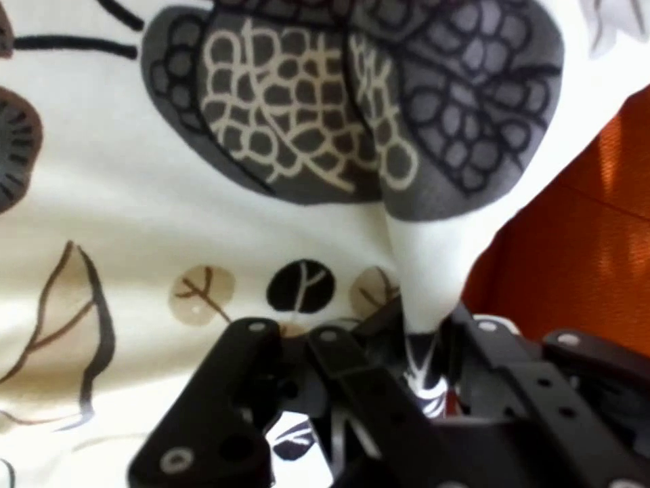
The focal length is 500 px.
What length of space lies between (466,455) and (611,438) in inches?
0.97

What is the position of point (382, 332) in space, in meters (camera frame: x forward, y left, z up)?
(0.130, -0.015, -0.023)

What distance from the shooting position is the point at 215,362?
0.350 ft

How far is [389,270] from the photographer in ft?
0.503

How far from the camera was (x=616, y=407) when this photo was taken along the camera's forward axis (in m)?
0.109

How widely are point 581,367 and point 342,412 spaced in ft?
0.186

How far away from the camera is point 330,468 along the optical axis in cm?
11.5

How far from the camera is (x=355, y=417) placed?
0.301 feet

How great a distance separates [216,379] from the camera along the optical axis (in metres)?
0.103

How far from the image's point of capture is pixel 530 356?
0.114m

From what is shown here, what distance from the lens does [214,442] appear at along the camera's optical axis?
8.8cm

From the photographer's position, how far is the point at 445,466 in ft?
0.239

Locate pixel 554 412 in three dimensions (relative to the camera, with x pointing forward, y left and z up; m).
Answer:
(0.088, -0.041, -0.030)

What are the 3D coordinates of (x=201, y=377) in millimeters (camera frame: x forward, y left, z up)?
(103, 25, -28)
